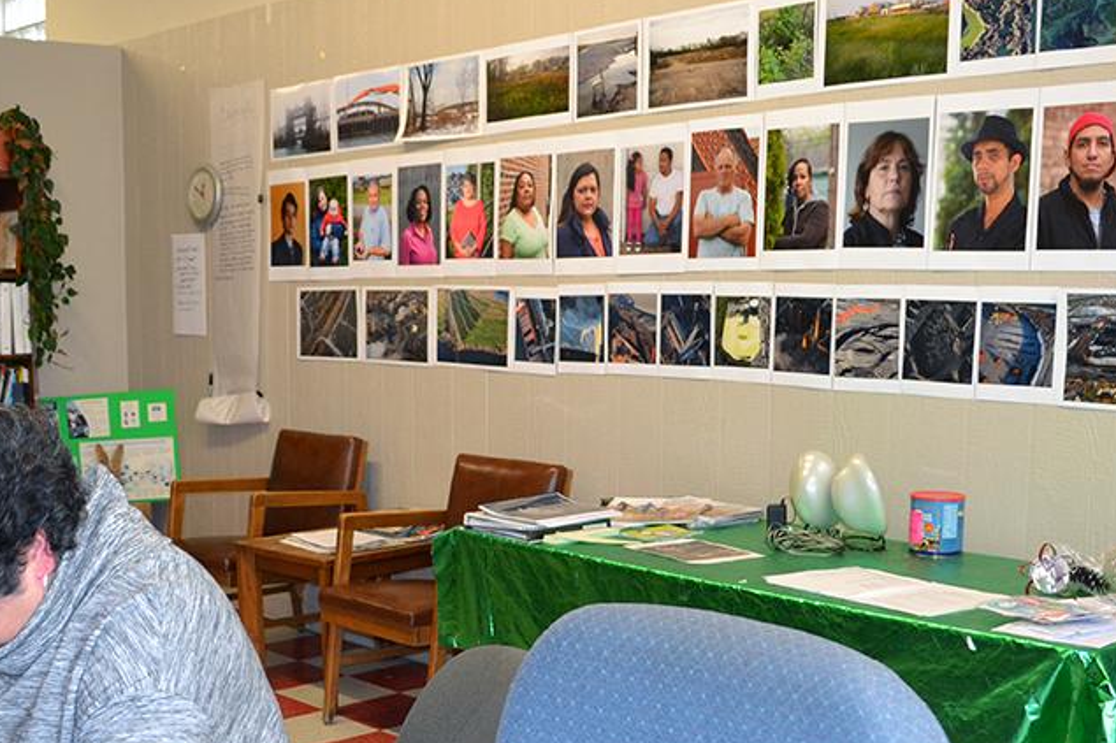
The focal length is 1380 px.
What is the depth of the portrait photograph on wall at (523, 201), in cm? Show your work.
Opposite edges: (523, 156), (523, 260)
Actual size ≈ 36.5 cm
Apparent size = 260 - 156 = 104 px
Depth = focal length · actual size / apparent size = 1380 · 36.5 / 104 = 484.3 cm
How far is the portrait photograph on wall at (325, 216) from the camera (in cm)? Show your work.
Opposite edges: (327, 176), (329, 267)
Actual size ≈ 37.2 cm
Apparent size = √((329 - 327)² + (267 - 176)²) = 91 px
Depth = focal length · actual size / apparent size = 1380 · 37.2 / 91 = 564.1 cm
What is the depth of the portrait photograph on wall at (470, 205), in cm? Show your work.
Opposite edges: (470, 163), (470, 260)
Actual size ≈ 35.8 cm
Apparent size = 260 - 163 = 97 px
Depth = focal length · actual size / apparent size = 1380 · 35.8 / 97 = 509.3 cm
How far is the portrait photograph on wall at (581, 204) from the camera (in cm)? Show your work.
Opposite edges: (582, 151), (585, 258)
Actual size ≈ 36.0 cm
Apparent size = √((585 - 582)² + (258 - 151)²) = 107 px
Depth = focal length · actual size / apparent size = 1380 · 36.0 / 107 = 464.3 cm
